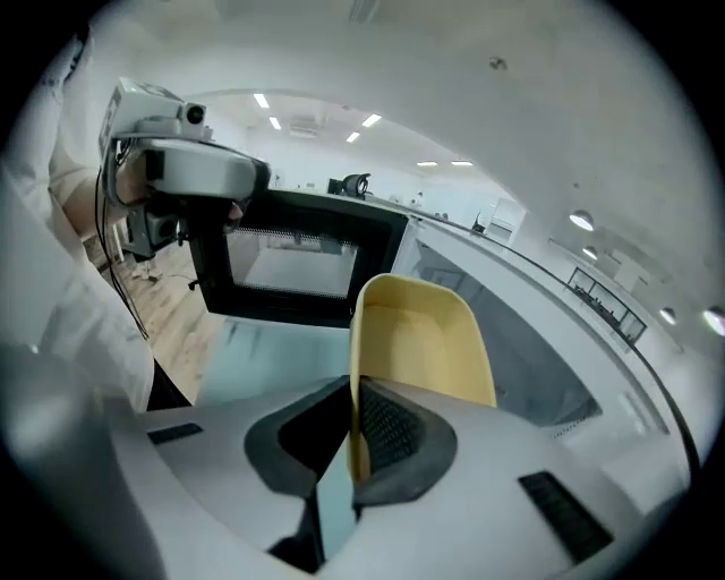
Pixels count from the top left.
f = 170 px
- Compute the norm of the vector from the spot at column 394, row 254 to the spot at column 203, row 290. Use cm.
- Roughly 35.4 centimeters.
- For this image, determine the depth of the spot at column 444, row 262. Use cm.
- Roughly 33.1 centimeters.
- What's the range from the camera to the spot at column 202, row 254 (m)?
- Roughly 0.220 meters.
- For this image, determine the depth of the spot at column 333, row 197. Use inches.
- Roughly 8.5 inches.
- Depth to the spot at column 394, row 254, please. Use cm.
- Roughly 27.2 centimeters.
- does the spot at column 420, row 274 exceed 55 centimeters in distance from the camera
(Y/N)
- N.
